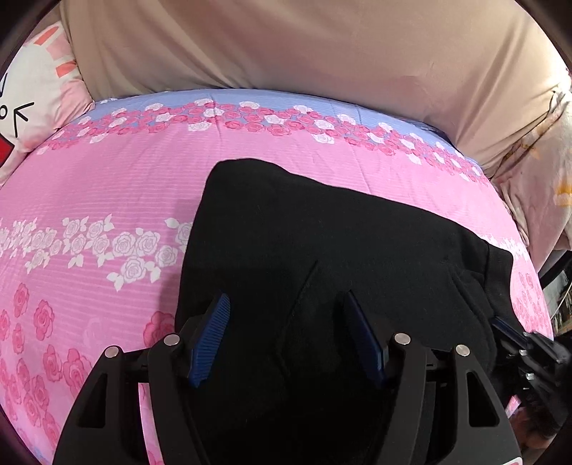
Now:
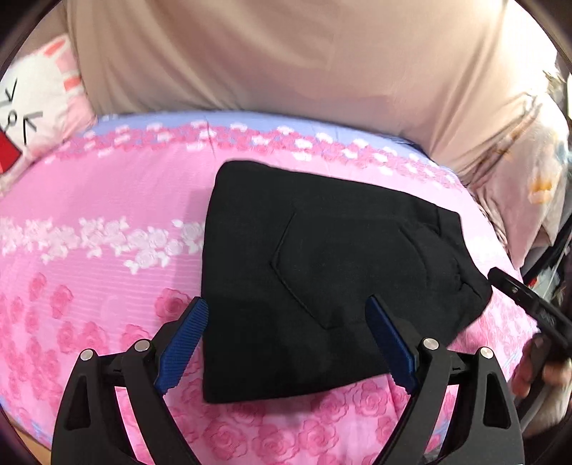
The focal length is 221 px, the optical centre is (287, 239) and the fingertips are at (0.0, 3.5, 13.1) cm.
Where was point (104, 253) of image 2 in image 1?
[86, 262]
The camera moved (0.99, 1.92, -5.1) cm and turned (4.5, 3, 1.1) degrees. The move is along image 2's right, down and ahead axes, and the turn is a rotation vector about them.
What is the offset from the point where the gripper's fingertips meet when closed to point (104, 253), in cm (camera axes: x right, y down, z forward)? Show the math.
In image 1: (86, 262)
Lens distortion: too large to triangulate
Estimated depth ≈ 17.1 cm
Right of the camera ≈ -19.0 cm
Down from the camera ≈ 1.4 cm
From the fingertips = (right, down, depth) − fingertips = (-19.0, 1.4, 17.1) − (0.0, 3.5, 13.1) = (-19.0, -2.1, 4.0) cm
If I closed now, would that point be between the fingertips? no
